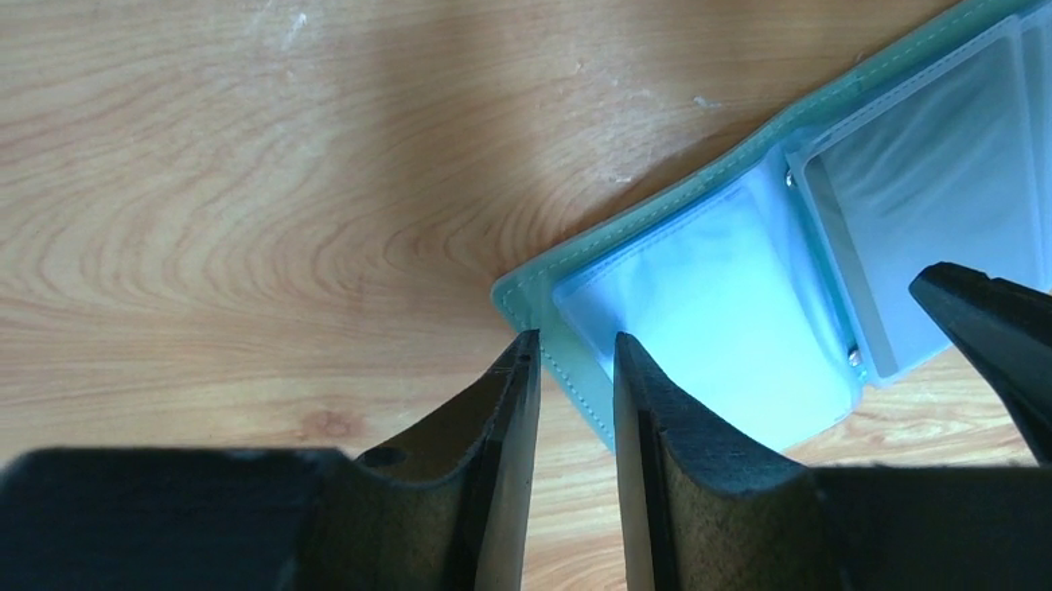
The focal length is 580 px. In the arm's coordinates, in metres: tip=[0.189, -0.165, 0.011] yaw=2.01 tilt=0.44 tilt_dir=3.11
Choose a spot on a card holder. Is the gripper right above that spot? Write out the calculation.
Card holder: at (747, 271)
Spot straight below the gripper: (574, 338)
Error right in the image ≈ 0.044 m
Error up in the image ≈ 0.017 m
Image right, in the arm's axes = (cos(yaw), sin(yaw)) = (cos(2.01), sin(2.01)) = (-0.425, 0.905)
Image up, in the arm's axes = (-sin(yaw), cos(yaw)) = (-0.905, -0.425)
Move = error right × image right + error up × image up = 0.044 × (-0.425, 0.905) + 0.017 × (-0.905, -0.425) = (-0.034, 0.033) m
Target = tip + move = (0.189, -0.165) + (-0.034, 0.033) = (0.155, -0.132) m
Length of the move = √((-0.034)² + 0.033²) = 0.047 m
Lined up (within 0.02 m)? 0.047 ≥ 0.02, so no
